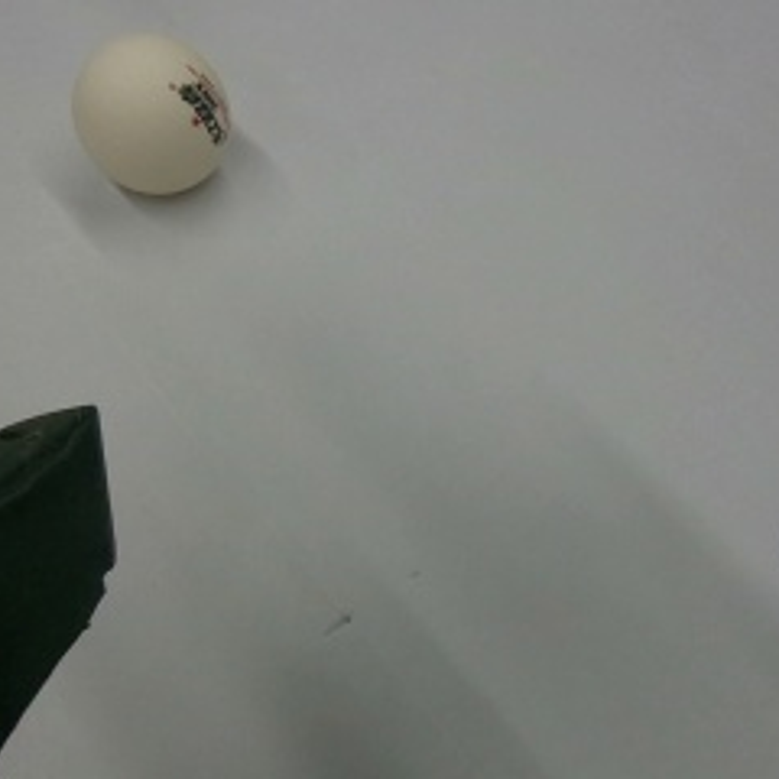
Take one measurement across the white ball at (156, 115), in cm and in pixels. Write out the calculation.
Real size ≈ 3.7 cm
Edge pixels: (76, 115), (228, 115)
Apparent size = 228 − 76 = 152 px
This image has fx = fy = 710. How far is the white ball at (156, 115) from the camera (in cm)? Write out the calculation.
Distance = focal length × real size ÷ apparent size = 710 × 3.7 ÷ 152 = 17.3 cm
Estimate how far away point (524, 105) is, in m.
0.236
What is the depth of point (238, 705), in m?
0.136
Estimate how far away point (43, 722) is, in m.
0.130
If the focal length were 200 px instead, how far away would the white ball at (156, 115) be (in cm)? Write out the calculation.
Distance = focal length × real size ÷ apparent size = 200 × 3.7 ÷ 152 = 4.9 cm
